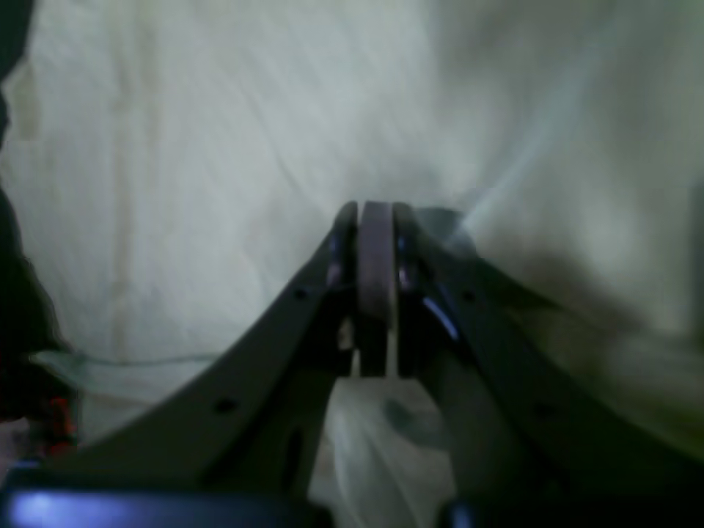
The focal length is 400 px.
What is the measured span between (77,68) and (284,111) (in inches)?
7.52

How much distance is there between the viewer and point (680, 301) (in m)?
0.089

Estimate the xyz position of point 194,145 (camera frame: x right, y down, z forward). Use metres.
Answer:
(-0.077, -0.059, 0.206)

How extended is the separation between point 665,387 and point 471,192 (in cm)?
7.2

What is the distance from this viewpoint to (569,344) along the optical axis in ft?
0.360

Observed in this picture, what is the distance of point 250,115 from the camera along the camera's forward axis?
0.172 meters

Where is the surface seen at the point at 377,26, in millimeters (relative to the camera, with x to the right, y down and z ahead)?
(8, -73, 123)

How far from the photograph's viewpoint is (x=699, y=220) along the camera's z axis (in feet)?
0.272

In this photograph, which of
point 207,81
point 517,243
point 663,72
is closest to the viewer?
point 663,72

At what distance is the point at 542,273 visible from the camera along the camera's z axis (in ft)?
0.360

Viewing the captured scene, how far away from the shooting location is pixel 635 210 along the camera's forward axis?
0.298ft

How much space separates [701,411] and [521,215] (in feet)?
0.216

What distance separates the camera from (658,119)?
8.3cm

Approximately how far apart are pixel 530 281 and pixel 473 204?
2.8cm

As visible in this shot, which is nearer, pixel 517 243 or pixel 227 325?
pixel 517 243

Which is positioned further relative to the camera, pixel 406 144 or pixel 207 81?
pixel 207 81

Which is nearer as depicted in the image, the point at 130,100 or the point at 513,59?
the point at 513,59

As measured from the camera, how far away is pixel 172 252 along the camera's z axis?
9.95 inches

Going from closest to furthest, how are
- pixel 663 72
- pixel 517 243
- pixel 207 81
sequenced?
pixel 663 72
pixel 517 243
pixel 207 81

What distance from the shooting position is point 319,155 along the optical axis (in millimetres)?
154

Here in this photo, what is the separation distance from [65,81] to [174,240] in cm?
14.2

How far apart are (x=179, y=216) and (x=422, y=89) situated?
0.168 m

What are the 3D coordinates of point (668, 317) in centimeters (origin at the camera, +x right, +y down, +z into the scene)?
(7.7, 1.3, 9.2)
